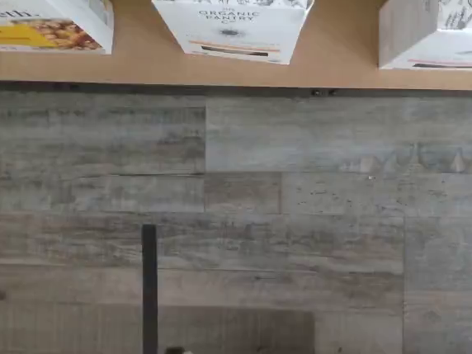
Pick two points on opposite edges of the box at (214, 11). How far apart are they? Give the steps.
True size ≈ 12.1 cm
Endpoints: (158, 11), (309, 11)
Size in the image = 309 − 158 = 151 px
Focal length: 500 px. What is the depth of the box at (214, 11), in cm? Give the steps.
Distance from the camera = focal length × true size ÷ size in the image = 500 × 12.1 ÷ 151 = 40.1 cm
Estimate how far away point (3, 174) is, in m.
0.65
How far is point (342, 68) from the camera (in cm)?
55.2
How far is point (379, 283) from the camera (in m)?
0.62
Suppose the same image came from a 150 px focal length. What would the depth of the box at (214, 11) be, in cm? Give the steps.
Distance from the camera = focal length × true size ÷ size in the image = 150 × 12.1 ÷ 151 = 12.0 cm
